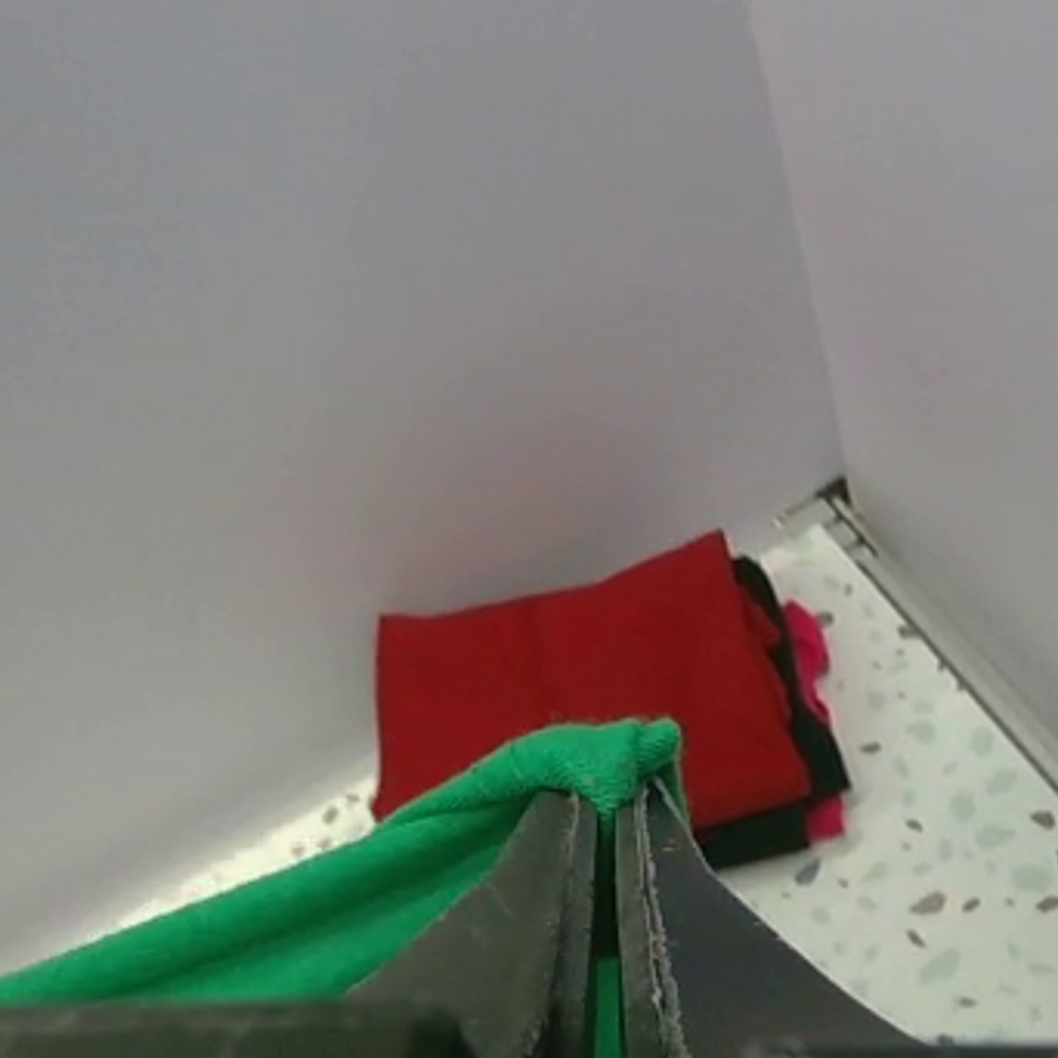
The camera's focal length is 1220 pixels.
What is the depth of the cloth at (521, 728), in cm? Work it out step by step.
Real span: about 24.3 cm
Edges: (382, 764), (772, 665)
Span in the image = sqrt((772 - 382)^2 + (764 - 665)^2) = 402 px
Distance from the camera = focal length * real span / span in the image = 1220 * 24.3 / 402 = 73.7 cm
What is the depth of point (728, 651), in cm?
70.8
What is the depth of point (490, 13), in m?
0.594
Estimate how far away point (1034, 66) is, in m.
0.453
